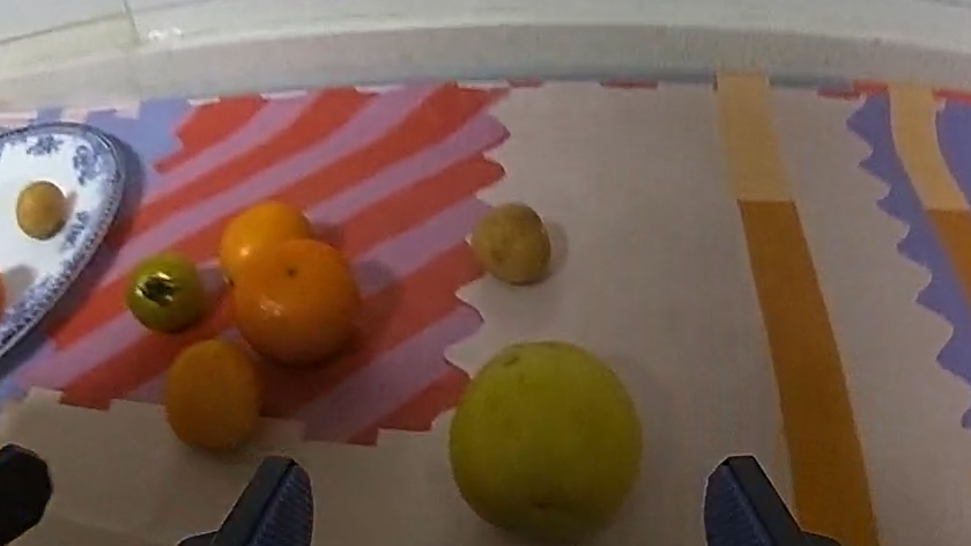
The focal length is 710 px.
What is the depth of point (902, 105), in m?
0.308
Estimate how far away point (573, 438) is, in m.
0.162
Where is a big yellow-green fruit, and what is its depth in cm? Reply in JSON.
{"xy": [546, 425], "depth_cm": 16.4}
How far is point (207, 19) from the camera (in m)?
0.344
